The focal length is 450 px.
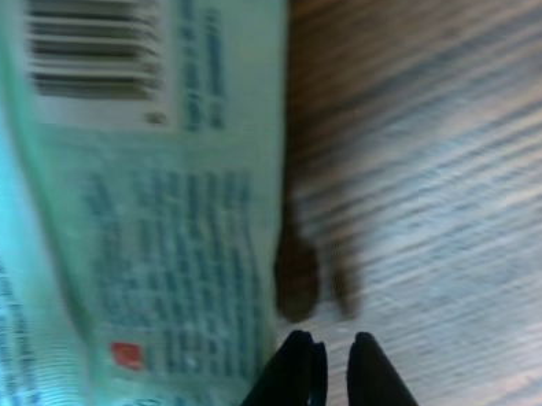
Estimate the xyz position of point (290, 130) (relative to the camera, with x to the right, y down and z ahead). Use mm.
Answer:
(4, -13, 79)

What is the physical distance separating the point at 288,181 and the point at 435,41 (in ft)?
0.117

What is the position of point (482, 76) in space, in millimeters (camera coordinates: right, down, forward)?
(36, -21, 71)

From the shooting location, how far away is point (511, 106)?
73 mm

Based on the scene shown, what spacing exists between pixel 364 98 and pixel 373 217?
25mm

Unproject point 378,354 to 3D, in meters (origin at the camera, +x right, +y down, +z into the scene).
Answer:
(0.019, 0.027, 0.079)

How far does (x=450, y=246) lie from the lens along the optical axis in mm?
89

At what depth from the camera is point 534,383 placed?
111mm

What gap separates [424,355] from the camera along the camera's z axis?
107 millimetres

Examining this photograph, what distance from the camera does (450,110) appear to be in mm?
74

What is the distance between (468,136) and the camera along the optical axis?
0.251ft

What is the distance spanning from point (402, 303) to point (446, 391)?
0.036 meters

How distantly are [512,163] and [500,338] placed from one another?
0.049 meters

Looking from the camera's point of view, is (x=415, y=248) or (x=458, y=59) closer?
(x=458, y=59)

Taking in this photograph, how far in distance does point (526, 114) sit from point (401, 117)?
0.022m

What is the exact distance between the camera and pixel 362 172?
82mm

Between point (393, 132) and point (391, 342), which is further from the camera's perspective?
point (391, 342)

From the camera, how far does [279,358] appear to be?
79 mm

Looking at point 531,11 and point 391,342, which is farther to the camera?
point 391,342

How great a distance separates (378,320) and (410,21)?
6.6 cm

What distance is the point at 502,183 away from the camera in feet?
0.265
